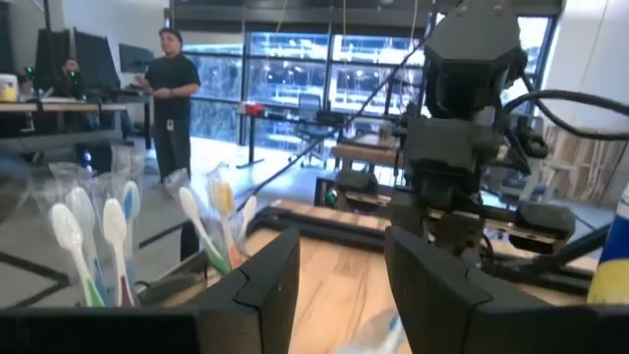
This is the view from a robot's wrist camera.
Which is farther from the spot the photo was taken from, the surface at 266,49 or the surface at 127,185?
Answer: surface at 266,49
I'd like the distance from the camera to the surface at 379,157. Give it in millimetres.
Answer: 1812
How far off is the surface at 131,158 from the surface at 127,185? Give it in millimetres.
Answer: 21
What's the distance between the surface at 266,49 and the surface at 379,157? Give it in millimetres.
Answer: 3699
Depth check: which is nearer the camera, the surface at 131,158 or the surface at 613,256?
Answer: surface at 131,158
Along the viewing direction, how far away is the surface at 310,70? Give it in millimetres.
Answer: 4674
